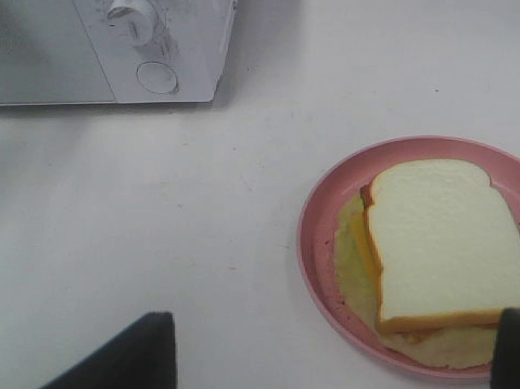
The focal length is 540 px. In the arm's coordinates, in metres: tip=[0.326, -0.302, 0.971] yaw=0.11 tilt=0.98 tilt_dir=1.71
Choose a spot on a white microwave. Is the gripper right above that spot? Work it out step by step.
White microwave: pixel (77, 35)
Where the gripper would land: below the picture
Offset right in the picture ≈ -0.216 m
Offset up in the picture ≈ 0.346 m
Picture right, in the arm's axes = (cos(yaw), sin(yaw)) = (cos(0.11), sin(0.11)) = (0.994, 0.110)
Picture up, in the arm's axes = (-sin(yaw), cos(yaw)) = (-0.110, 0.994)
Move = offset right × picture right + offset up × picture up = -0.216 × (0.994, 0.110) + 0.346 × (-0.110, 0.994) = (-0.253, 0.320) m
New position = tip + move = (0.326, -0.302) + (-0.253, 0.320) = (0.073, 0.018) m
Length of the move = √((-0.253)² + 0.320²) = 0.408 m
Lined up (within 0.02 m)? 0.408 ≥ 0.02, so no
